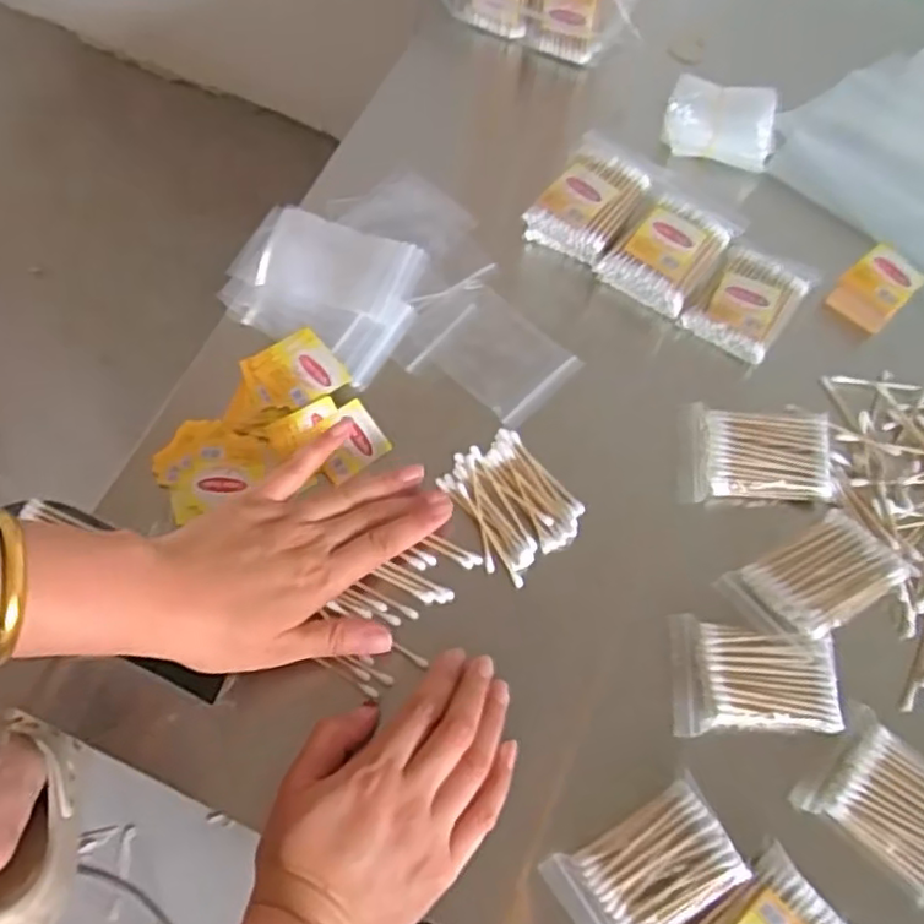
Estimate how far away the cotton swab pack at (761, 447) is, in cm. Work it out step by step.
Endpoints: (688, 453), (830, 453)
Actual size ≈ 8.7 cm
Size in the image = 830 - 688 = 142 px
Focal length ≈ 810 px
Depth = focal length × actual size / size in the image = 810 × 8.7 / 142 = 49.6 cm
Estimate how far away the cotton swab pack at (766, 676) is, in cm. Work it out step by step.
Endpoints: (671, 676), (837, 677)
Actual size ≈ 9.2 cm
Size in the image = √((837 - 671)² + (677 - 676)²) = 166 px
Depth = focal length × actual size / size in the image = 810 × 9.2 / 166 = 44.9 cm
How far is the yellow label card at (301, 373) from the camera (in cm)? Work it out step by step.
Endpoints: (252, 397), (333, 353)
Actual size ≈ 5.8 cm
Size in the image = √((333 - 252)² + (397 - 353)²) = 92 px
Depth = focal length × actual size / size in the image = 810 × 5.8 / 92 = 51.1 cm
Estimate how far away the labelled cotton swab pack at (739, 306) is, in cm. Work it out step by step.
Endpoints: (778, 257), (716, 348)
Actual size ≈ 7.4 cm
Size in the image = √((778 - 716)² + (348 - 257)²) = 110 px
Depth = focal length × actual size / size in the image = 810 × 7.4 / 110 = 54.5 cm
